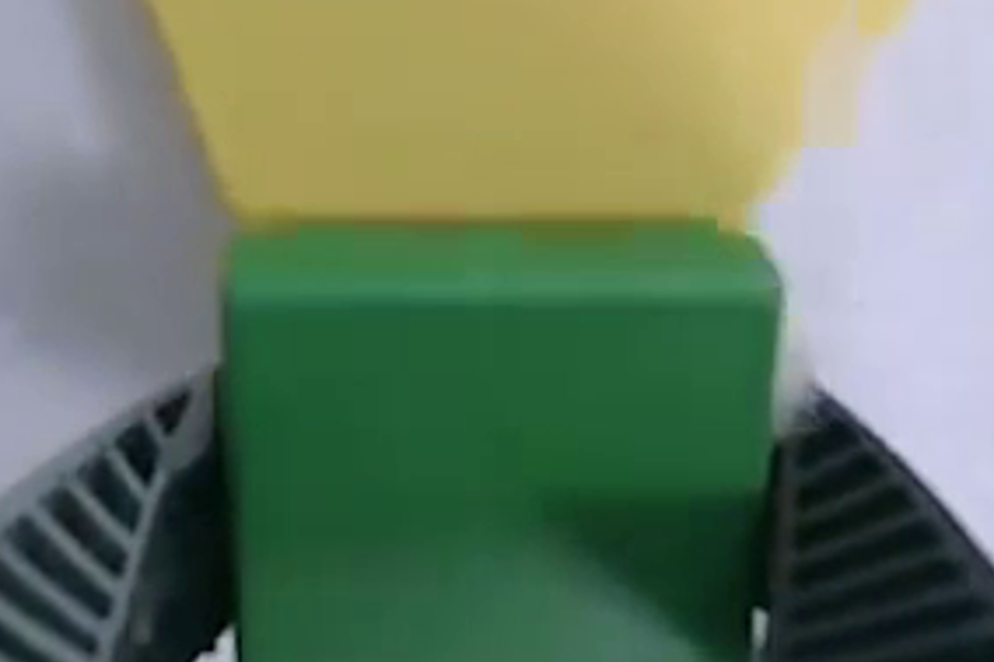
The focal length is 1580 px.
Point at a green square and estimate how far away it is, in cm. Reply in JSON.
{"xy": [498, 429], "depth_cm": 10.2}
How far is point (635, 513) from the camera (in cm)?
10.5
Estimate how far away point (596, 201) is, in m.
0.11
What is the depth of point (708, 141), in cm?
10.8
